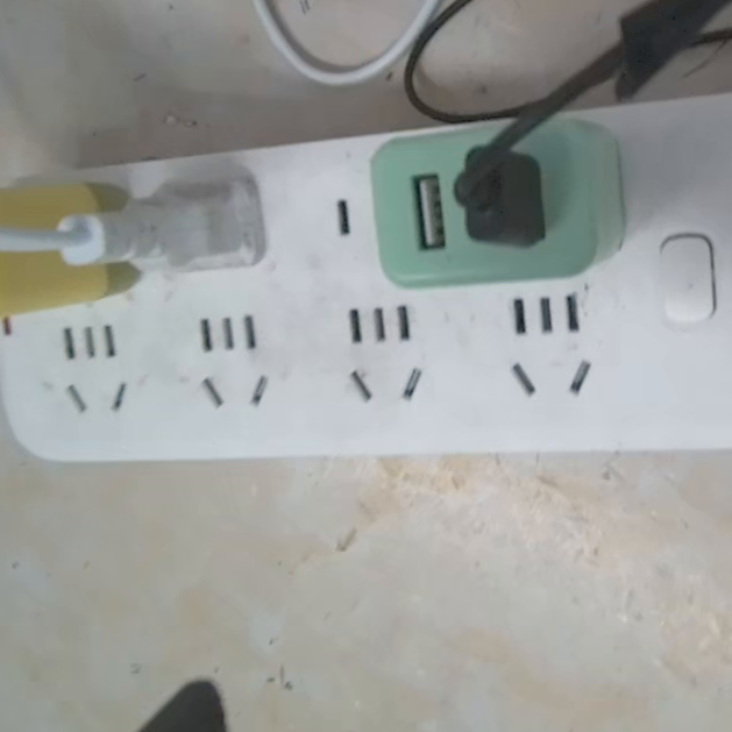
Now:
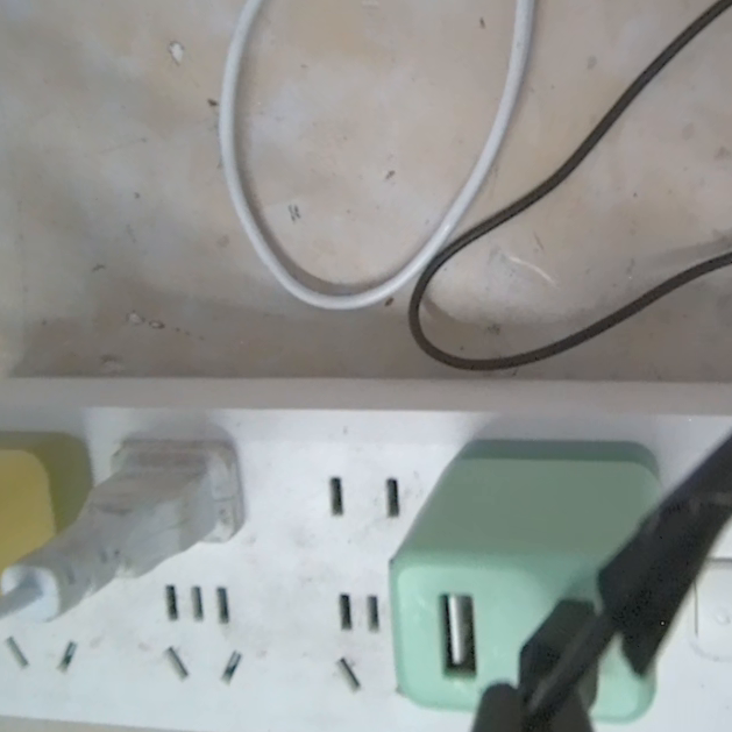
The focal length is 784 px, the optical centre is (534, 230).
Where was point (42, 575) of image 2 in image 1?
[91, 221]
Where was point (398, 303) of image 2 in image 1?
[395, 74]
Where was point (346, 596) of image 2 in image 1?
[355, 311]
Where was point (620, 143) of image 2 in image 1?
out of view
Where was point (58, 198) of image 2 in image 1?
[106, 18]
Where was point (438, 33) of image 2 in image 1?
out of view
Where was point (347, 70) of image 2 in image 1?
out of view
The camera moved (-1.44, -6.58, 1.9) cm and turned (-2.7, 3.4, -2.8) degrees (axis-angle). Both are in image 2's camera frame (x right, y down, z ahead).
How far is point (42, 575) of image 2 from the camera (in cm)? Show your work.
Match in image 1: (91, 221)
Lens distortion: small, but non-square pixels can throw off triangulation
Estimated depth ~ 13.3 cm
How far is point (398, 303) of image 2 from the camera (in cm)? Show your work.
Match in image 1: (395, 74)
Lens distortion: small, but non-square pixels can throw off triangulation
Estimated depth ~ 18.5 cm
